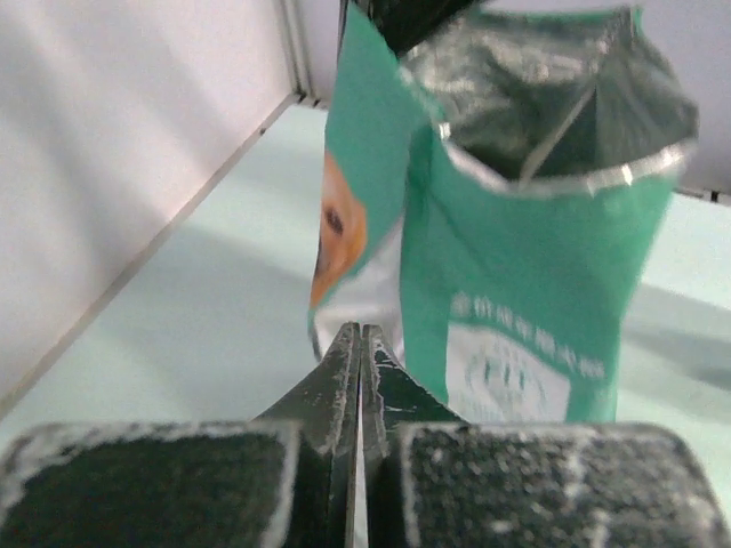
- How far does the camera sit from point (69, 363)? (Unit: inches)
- 21.3 in
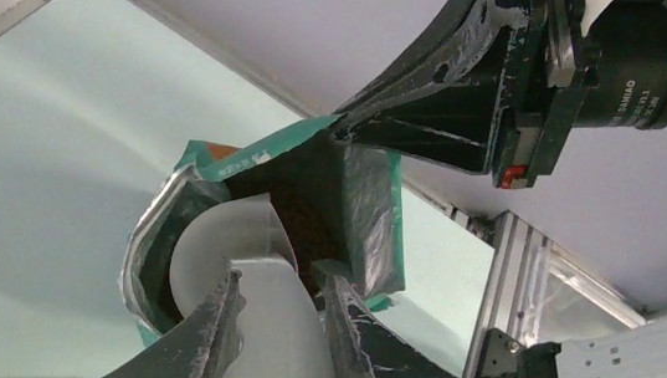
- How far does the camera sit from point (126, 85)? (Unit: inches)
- 26.3 in
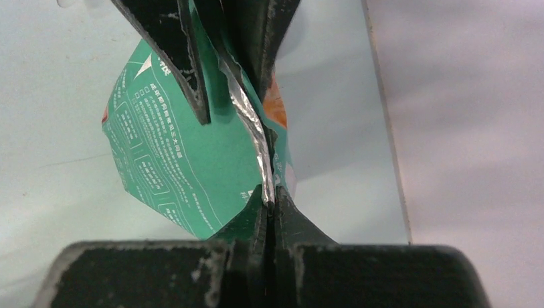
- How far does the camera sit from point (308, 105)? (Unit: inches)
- 21.5 in
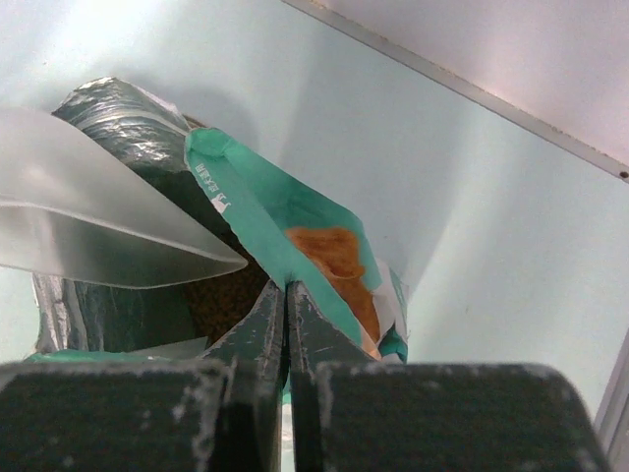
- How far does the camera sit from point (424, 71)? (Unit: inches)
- 22.4 in
